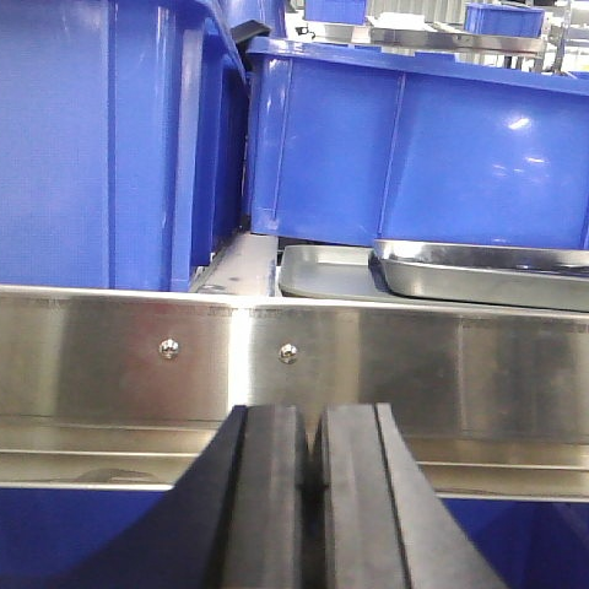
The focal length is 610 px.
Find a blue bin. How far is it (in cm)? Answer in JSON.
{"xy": [371, 146], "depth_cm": 54.3}
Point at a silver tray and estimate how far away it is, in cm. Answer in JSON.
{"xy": [567, 281], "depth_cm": 41.3}
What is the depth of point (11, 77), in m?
0.286
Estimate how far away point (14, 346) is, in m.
0.302
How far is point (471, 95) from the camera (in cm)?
53.6
